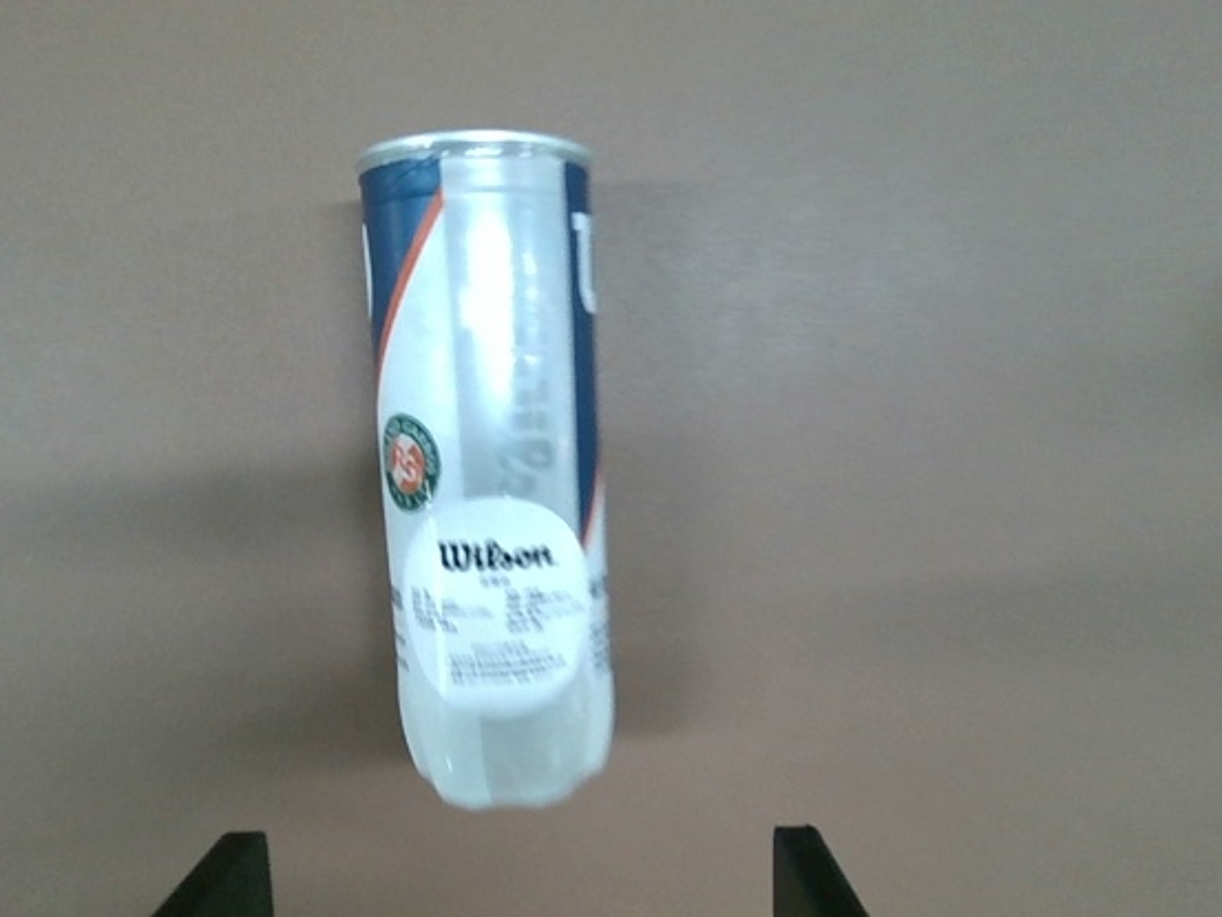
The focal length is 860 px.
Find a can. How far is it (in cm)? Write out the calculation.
Location: (478, 226)
Endpoints: (472, 130), (510, 803)
Size in the image = √((510 − 472)² + (803 − 130)²) = 674 px
True size ≈ 20.8 cm
Depth = focal length × true size ÷ size in the image = 860 × 20.8 ÷ 674 = 26.5 cm
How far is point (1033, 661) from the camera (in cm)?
34.5
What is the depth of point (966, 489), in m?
0.331
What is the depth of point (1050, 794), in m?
0.356
